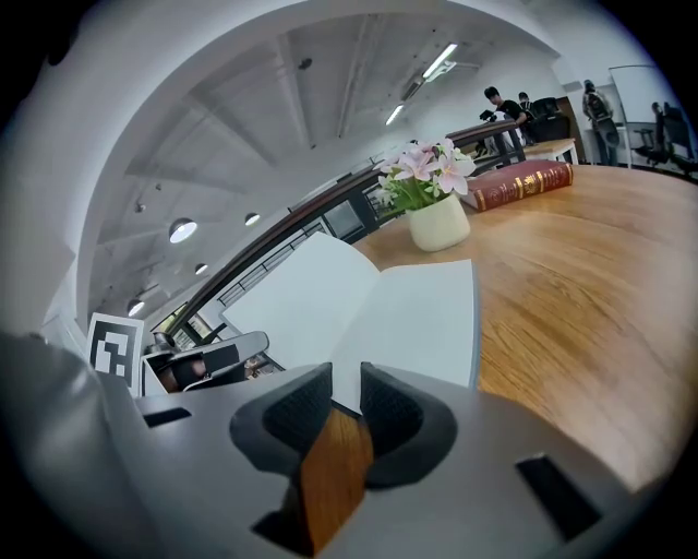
The spot at [329, 141]: less than 800 cm from camera? Reply YES or NO. YES
Where along the depth axis is the spot at [495, 263], counting from the camera in centimetres? Round it. 16
depth from camera for the spot at [269, 351]
Measure in centimetres. Round it. 17
Tell me: the spot at [364, 207] or the spot at [353, 170], which is nearer the camera? spot at [364, 207]
Tell me: the spot at [336, 342] or the spot at [268, 142], which is nearer the camera? spot at [336, 342]
Measure the straight-line distance from the spot at [268, 142] to the spot at [353, 170]. Measure in centimetres. Round it. 279
How much distance lies between the spot at [364, 207] and the spot at [269, 351], point to point in centimetres? Round it. 67
